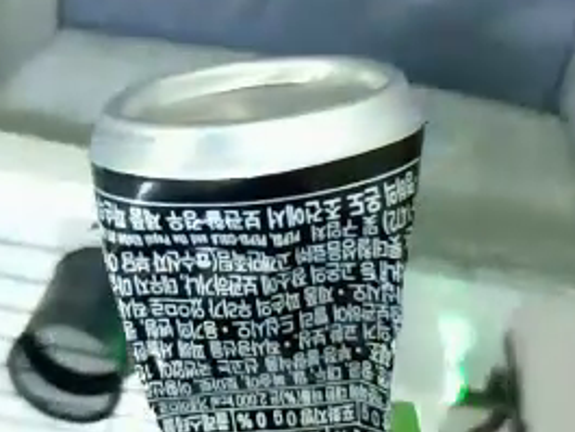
Distance from camera to the point at (83, 387) minus distance to the point at (131, 229): what is it?
Answer:
About 0.392 m further away.
Need the closer of the silver can at (261, 372) and the point at (530, 124) to the camera.
Answer:
The silver can at (261, 372) is closest.
distance the point at (131, 229) and the silver can at (261, 372)
Answer:
Around 0.027 m.
Could you work out the distance between the point at (83, 387) and the point at (422, 29)?
Answer:
Roughly 0.320 m.
From the camera, how far is the point at (422, 29)?
Answer:
Approximately 0.318 m.
